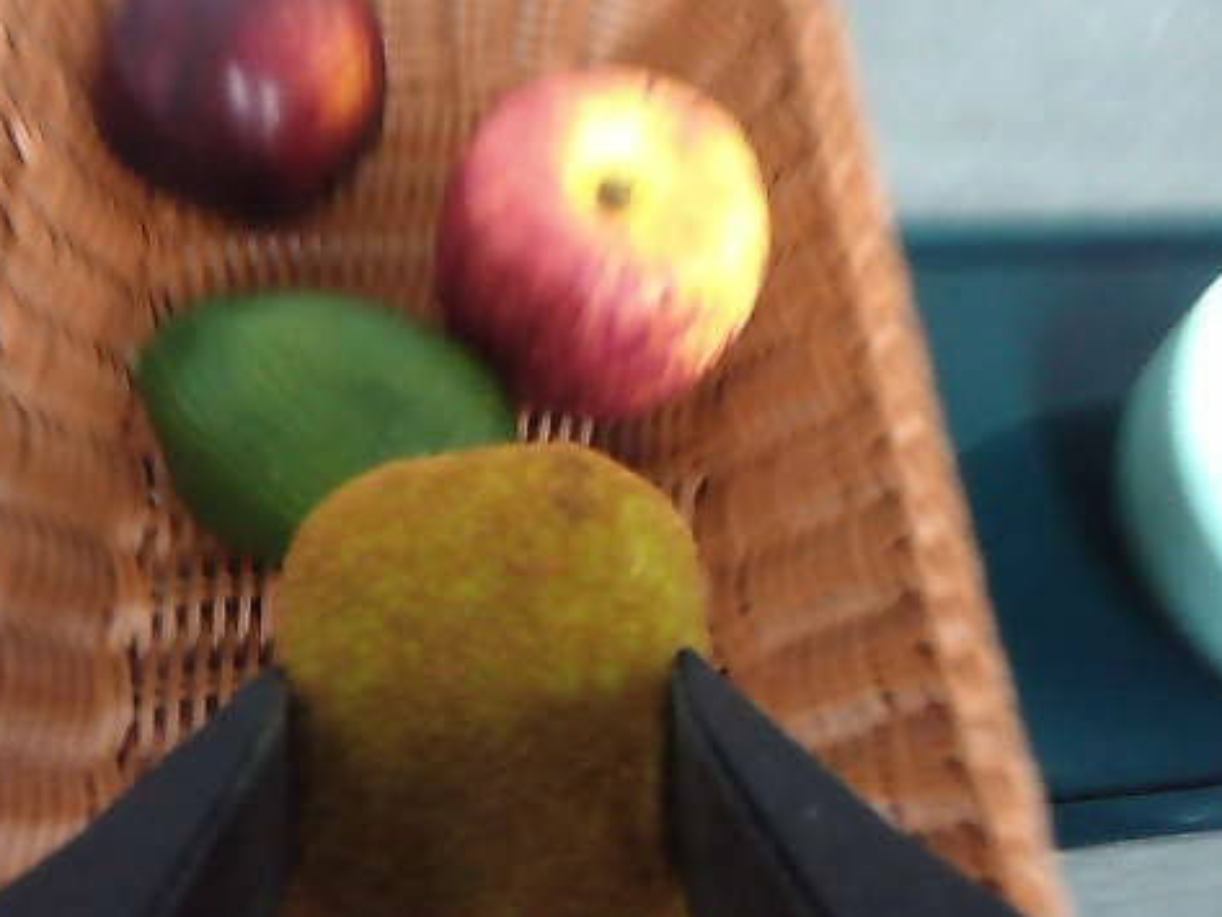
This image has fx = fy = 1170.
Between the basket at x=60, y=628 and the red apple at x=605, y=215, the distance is 14 centimeters.
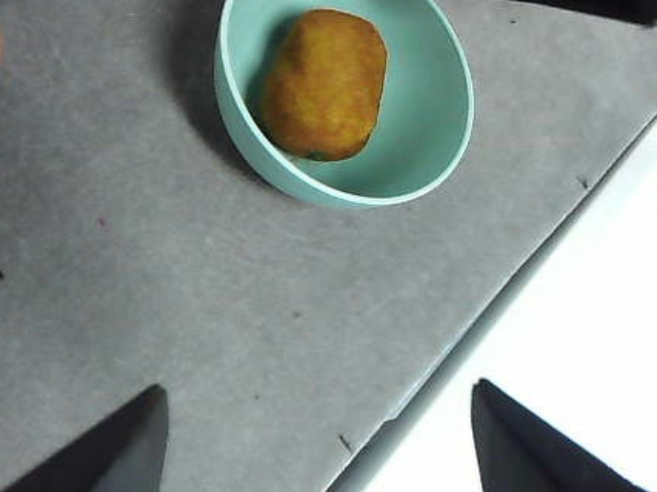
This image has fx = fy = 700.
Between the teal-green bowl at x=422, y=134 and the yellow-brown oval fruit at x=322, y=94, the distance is 6 centimeters.
